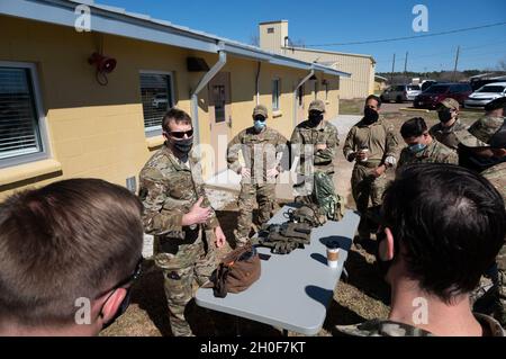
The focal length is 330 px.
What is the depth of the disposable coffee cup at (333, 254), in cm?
270.5
